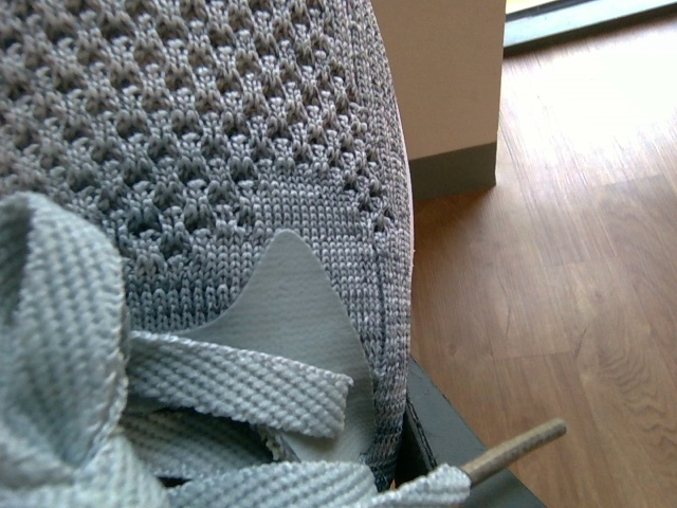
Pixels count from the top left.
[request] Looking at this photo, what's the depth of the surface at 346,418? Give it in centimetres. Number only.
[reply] 6.7
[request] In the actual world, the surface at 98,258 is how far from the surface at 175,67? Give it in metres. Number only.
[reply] 0.040
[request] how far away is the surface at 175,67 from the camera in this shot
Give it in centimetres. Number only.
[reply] 7.7
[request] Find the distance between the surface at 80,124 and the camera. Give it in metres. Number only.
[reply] 0.073
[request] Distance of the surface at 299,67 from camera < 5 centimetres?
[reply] nope
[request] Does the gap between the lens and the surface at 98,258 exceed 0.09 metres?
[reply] nope
